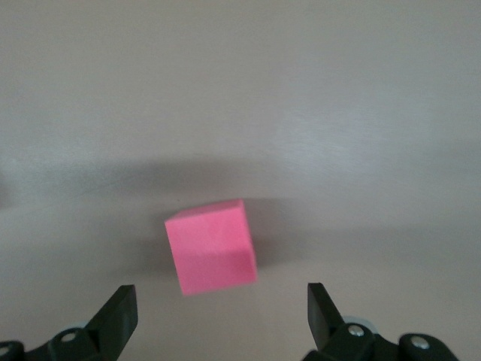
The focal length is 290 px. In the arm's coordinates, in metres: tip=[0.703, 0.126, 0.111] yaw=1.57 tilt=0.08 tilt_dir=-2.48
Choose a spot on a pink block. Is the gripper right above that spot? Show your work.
Pink block: pixel (209, 236)
Going straight down, the gripper lands at: (230, 258)
Gap right in the image ≈ -0.016 m
Gap up in the image ≈ 0.016 m
Image right, in the arm's axes = (cos(yaw), sin(yaw)) = (cos(1.57), sin(1.57)) = (0.001, 1.000)
Image up, in the arm's axes = (-sin(yaw), cos(yaw)) = (-1.000, 0.001)
Move = gap right * image right + gap up * image up = -0.016 * (0.001, 1.000) + 0.016 * (-1.000, 0.001) = (-0.016, -0.016) m
Target = tip + move = (0.703, 0.126) + (-0.016, -0.016) = (0.687, 0.110) m
Length of the move = sqrt((-0.016)^2 + (-0.016)^2) = 0.023 m
Lined up (within 0.02 m)? 0.023 >= 0.02, so no
